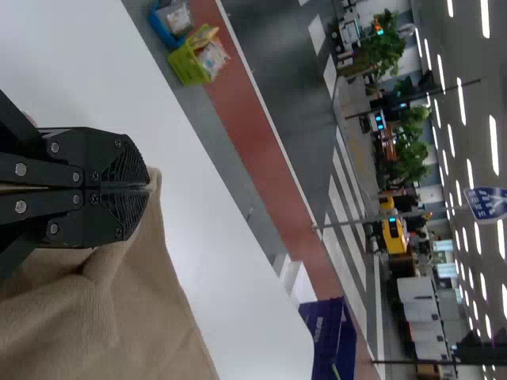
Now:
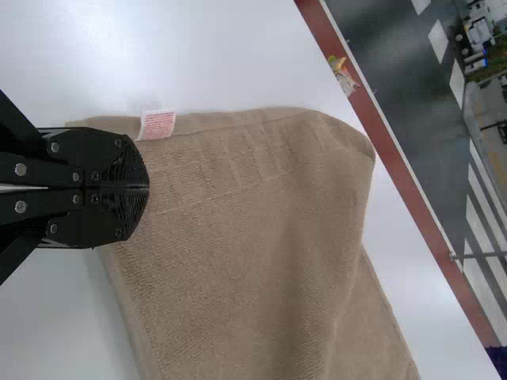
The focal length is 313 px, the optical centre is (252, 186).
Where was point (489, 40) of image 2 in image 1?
[356, 42]
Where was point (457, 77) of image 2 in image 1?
[330, 70]
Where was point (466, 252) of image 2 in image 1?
[325, 223]
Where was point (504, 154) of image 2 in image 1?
[362, 142]
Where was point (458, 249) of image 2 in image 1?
[319, 220]
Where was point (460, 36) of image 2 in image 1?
[335, 34]
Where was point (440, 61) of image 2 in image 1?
[316, 53]
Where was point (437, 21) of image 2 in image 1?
[317, 16]
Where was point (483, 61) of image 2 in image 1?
[351, 59]
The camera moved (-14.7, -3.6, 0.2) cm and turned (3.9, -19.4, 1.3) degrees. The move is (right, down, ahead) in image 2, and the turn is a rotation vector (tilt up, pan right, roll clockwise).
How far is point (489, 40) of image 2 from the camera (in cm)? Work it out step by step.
In image 1: (356, 42)
Lens distortion: small
Corrected for the turn = (356, 42) rotated by (-3.9, 19.4, -1.3) degrees = (484, 38)
Parallax in x = 484 - 489 = -5 px, too small to triangulate
Estimated depth ~ 731.5 cm
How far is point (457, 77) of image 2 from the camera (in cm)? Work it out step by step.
In image 1: (330, 70)
Lens distortion: small
Corrected for the turn = (330, 70) rotated by (-3.9, 19.4, -1.3) degrees = (451, 74)
Parallax in x = 451 - 457 = -6 px, too small to triangulate
Estimated depth ~ 628.3 cm
